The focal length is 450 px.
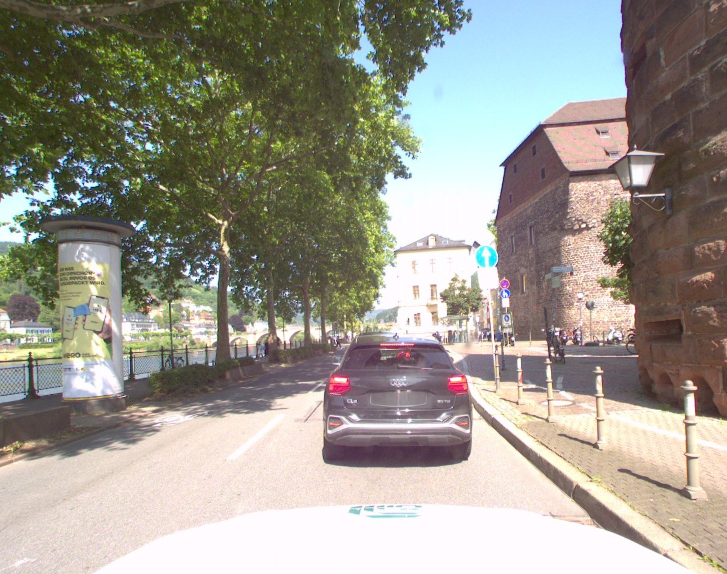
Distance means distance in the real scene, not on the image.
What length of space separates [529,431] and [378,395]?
7.34ft

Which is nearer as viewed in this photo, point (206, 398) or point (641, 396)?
point (641, 396)

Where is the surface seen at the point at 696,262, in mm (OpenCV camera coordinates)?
(4513, -313, 6018)

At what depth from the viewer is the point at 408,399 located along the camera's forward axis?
4937mm

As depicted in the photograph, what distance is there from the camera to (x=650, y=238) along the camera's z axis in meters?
7.06

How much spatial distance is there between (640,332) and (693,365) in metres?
1.62

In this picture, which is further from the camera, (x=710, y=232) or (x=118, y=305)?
(x=118, y=305)

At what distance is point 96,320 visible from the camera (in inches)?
403

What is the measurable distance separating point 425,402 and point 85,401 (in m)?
8.56

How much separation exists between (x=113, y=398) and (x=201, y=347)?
1465cm

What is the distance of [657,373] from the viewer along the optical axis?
22.6ft

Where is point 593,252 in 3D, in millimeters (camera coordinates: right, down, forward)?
(19465, -2805, 38030)

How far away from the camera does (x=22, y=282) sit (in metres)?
19.6

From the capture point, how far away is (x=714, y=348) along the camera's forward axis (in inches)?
225

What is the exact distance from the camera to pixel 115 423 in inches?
352

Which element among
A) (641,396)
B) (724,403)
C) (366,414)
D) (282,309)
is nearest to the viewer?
(366,414)

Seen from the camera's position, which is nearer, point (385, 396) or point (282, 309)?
point (385, 396)

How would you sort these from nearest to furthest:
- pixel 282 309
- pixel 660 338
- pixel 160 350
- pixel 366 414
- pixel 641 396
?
pixel 366 414
pixel 660 338
pixel 641 396
pixel 160 350
pixel 282 309

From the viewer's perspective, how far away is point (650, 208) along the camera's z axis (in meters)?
7.10

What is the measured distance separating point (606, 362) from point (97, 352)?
15.2 metres

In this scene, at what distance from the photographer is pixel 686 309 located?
6.19 metres

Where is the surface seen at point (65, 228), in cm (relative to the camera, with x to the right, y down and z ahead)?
(-674, -125, 1067)

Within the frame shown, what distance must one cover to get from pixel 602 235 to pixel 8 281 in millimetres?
24762
